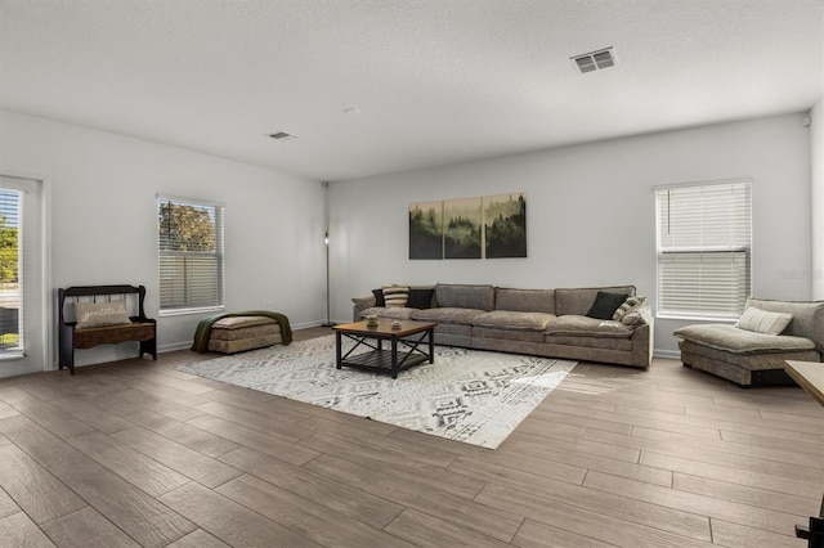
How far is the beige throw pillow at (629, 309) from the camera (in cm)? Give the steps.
Edges: (612, 319), (645, 297)
Physical size: about 47.5 cm
Apparent size = sqrt((645 - 612)^2 + (319 - 297)^2) = 40 px
Focal length: about 410 px
Distance = focal length * physical size / apparent size = 410 * 47.5 / 40 = 486.9 cm
